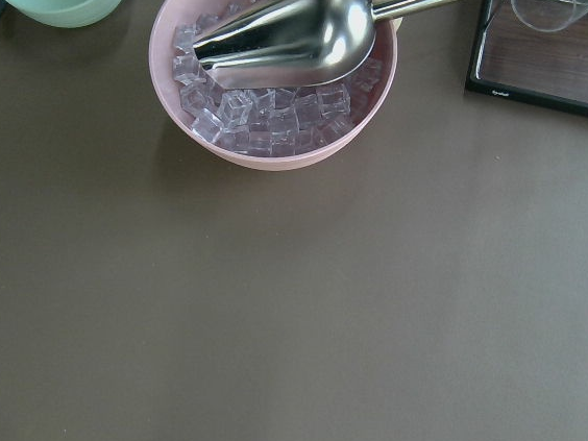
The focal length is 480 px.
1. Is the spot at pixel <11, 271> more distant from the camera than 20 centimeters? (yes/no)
yes
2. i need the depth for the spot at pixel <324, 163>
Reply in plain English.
The scene depth at the spot at pixel <324, 163> is 46.2 centimeters.
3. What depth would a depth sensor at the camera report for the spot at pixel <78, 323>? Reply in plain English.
Relative to the camera, the spot at pixel <78, 323> sits at a depth of 42.9 centimeters.
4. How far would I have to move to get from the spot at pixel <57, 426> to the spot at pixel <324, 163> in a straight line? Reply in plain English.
The estimated distance from the spot at pixel <324, 163> to the spot at pixel <57, 426> is 32.8 centimeters.
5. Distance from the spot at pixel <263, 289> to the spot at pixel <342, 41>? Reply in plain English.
The spot at pixel <342, 41> and the spot at pixel <263, 289> are 21.9 centimeters apart.
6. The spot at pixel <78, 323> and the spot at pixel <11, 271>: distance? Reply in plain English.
Going straight from the spot at pixel <78, 323> to the spot at pixel <11, 271> covers 8.1 centimeters.
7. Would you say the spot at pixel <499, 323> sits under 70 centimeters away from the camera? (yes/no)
yes
